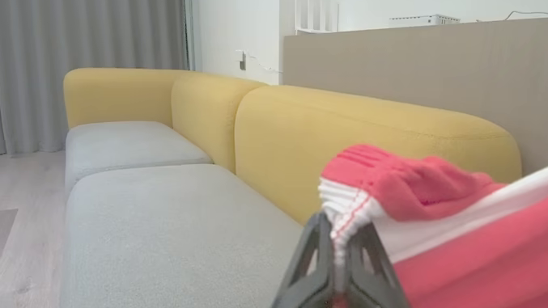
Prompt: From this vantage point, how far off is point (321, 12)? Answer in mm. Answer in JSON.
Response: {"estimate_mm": 1975}

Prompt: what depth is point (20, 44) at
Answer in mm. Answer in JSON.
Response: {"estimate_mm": 3289}

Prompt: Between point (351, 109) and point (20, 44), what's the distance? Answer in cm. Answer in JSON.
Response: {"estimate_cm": 315.7}

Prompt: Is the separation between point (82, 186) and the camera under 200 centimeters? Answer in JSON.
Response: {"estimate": true}

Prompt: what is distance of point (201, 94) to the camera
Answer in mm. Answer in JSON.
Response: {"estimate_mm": 2103}

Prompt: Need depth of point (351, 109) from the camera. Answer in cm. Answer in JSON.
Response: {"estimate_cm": 101.1}

